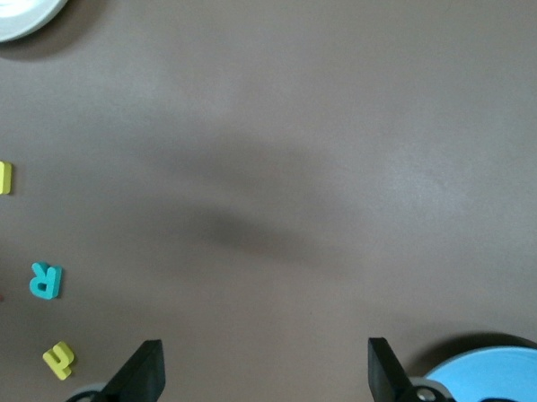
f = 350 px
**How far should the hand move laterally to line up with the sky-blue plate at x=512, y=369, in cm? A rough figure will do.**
Estimate: 22 centimeters to the right.

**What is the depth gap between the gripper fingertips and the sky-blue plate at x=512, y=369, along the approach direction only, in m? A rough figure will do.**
It's 0.14 meters.

